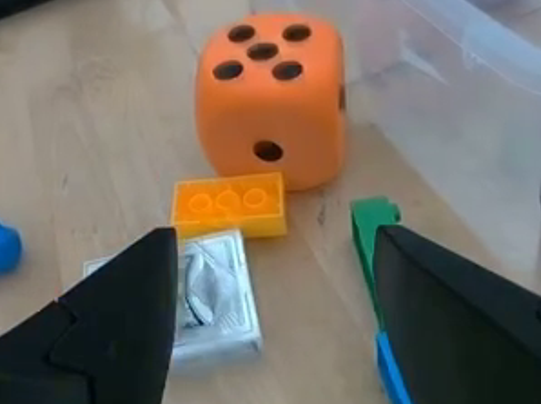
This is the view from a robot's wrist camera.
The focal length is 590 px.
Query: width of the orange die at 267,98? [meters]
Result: Looks like 0.081m.
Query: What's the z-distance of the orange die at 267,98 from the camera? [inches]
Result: It's about 12.1in away.
